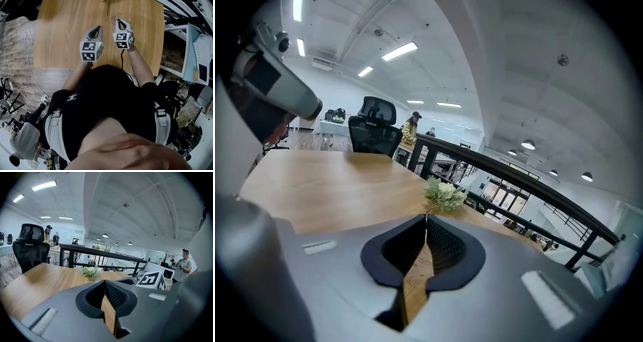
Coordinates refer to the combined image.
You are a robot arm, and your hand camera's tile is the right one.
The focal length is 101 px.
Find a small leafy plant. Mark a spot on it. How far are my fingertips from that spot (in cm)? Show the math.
Where the fingertips would meet: pixel (422, 215), depth ≈ 10.7 cm
Small leafy plant: pixel (443, 194), depth ≈ 40.2 cm
Ahead = object depth - fingertip depth = 40.2 - 10.7 = 29.5 cm
Right of the fingertips ≈ 7.0 cm
Down from the fingertips ≈ 5.7 cm
Distance = sqrt(ahead^2 + right^2 + down^2) = sqrt(29.5^2 + 7.0^2 + 5.7^2) = 30.9 cm
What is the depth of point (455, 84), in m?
3.578
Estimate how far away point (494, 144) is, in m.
5.354
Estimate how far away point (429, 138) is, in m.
0.714
